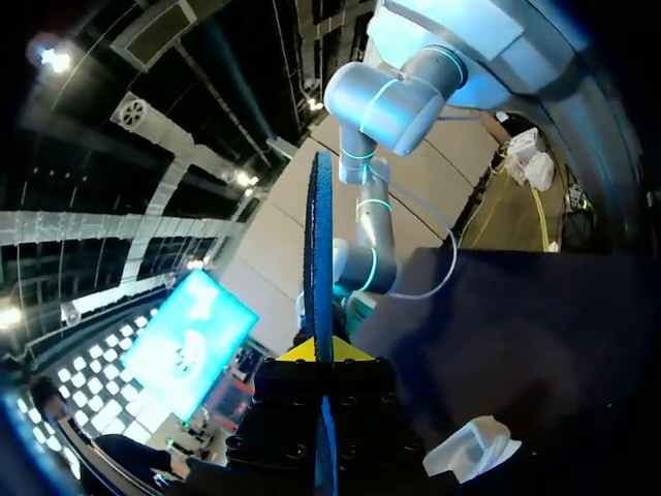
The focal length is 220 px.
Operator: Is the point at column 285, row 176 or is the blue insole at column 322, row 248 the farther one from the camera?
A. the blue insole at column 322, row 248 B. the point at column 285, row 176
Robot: B
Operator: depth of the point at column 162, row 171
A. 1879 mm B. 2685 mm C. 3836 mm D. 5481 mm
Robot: C
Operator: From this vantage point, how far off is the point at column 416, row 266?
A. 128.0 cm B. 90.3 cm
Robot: B
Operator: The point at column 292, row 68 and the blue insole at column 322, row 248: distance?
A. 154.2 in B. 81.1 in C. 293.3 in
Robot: C
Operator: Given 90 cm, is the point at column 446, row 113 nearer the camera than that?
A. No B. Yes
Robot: A
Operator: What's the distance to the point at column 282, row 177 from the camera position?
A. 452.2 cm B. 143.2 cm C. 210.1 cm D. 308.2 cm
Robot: C
